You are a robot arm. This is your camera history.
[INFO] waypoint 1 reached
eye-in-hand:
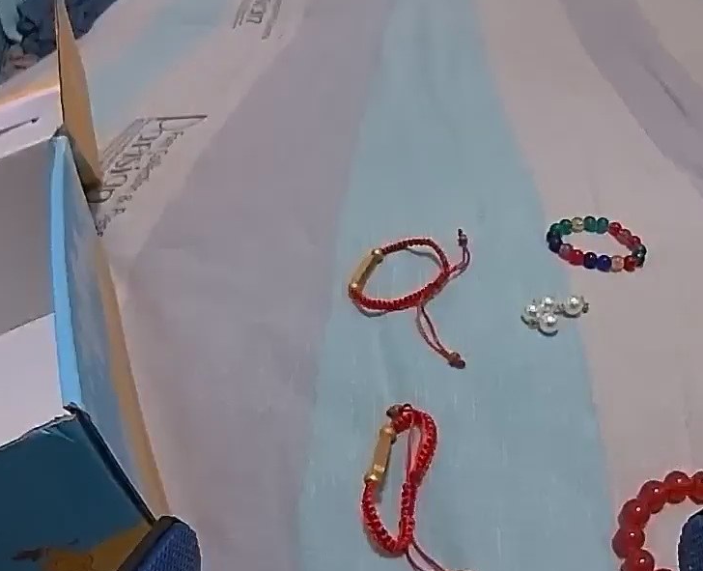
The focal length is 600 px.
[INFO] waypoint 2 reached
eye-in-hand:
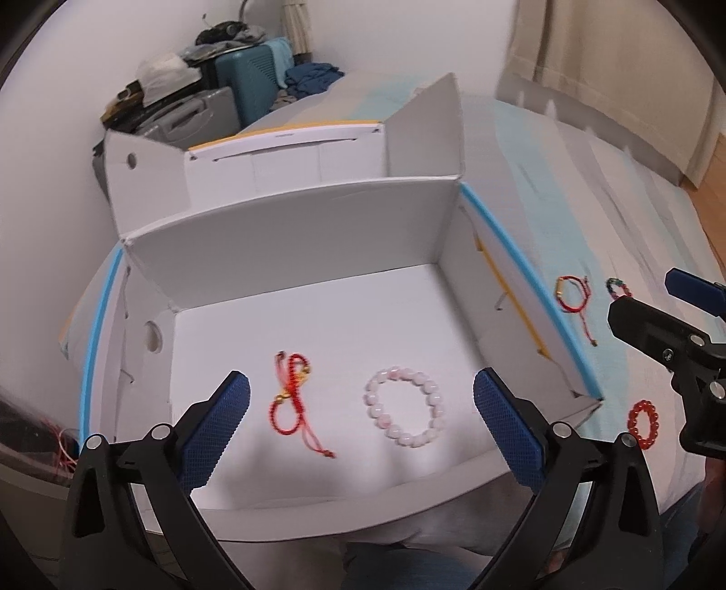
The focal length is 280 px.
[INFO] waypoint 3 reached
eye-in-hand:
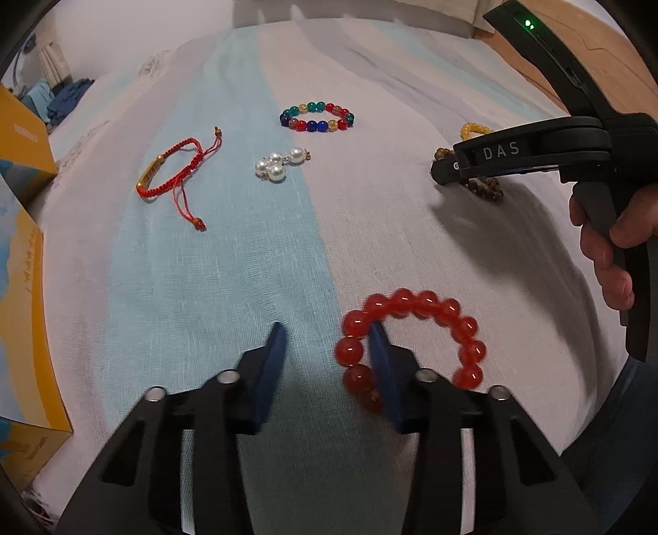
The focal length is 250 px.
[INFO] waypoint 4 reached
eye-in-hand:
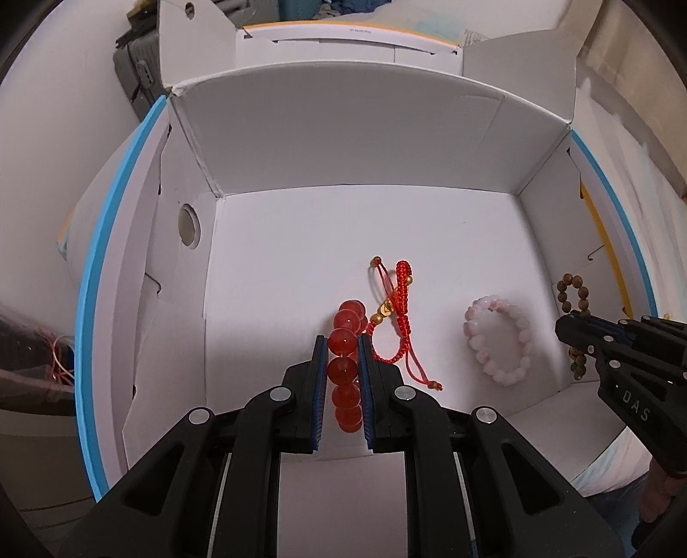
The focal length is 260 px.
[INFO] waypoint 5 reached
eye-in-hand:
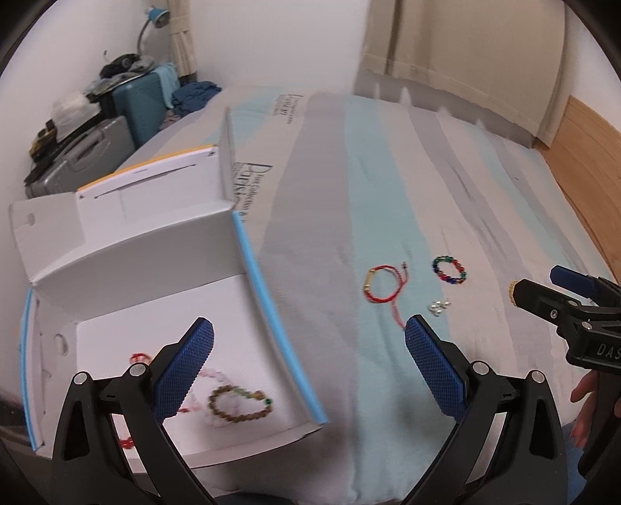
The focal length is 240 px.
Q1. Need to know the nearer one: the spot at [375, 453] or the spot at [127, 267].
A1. the spot at [375, 453]

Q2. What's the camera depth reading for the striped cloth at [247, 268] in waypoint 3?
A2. 12.9 centimetres

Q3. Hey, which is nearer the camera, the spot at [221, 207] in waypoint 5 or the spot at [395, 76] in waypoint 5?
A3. the spot at [221, 207] in waypoint 5

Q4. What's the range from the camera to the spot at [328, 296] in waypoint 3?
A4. 12.4 centimetres

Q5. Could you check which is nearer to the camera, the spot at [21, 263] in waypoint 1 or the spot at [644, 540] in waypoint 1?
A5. the spot at [644, 540] in waypoint 1

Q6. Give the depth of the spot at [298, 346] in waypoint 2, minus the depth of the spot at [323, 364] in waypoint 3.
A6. 16.0 centimetres

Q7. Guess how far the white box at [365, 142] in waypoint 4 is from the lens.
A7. 18.5 centimetres

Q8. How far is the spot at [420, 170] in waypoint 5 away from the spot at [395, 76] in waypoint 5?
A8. 56.5 centimetres

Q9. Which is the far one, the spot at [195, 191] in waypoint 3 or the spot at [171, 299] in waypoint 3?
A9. the spot at [195, 191] in waypoint 3

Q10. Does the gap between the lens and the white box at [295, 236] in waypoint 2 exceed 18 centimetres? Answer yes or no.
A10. yes

